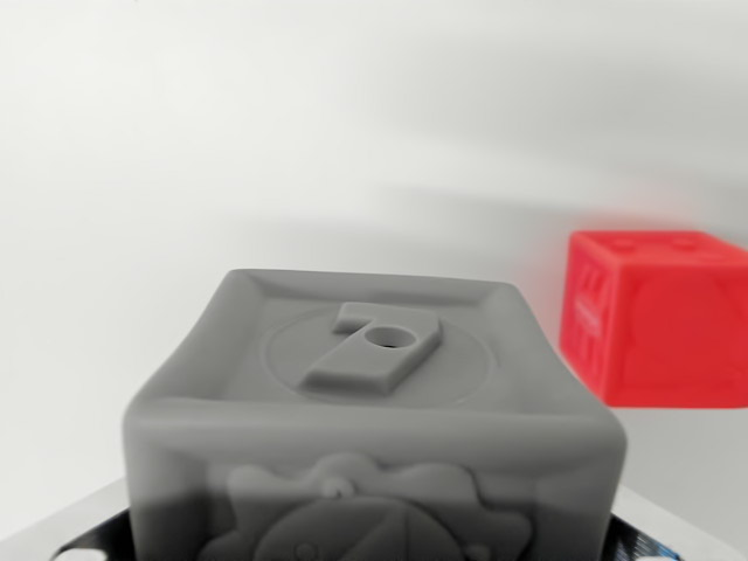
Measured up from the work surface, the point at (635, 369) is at 5 centimeters.
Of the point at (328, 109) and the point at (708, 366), the point at (708, 366) is higher.
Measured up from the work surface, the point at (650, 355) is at 5 centimeters.
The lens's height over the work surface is 24 centimeters.
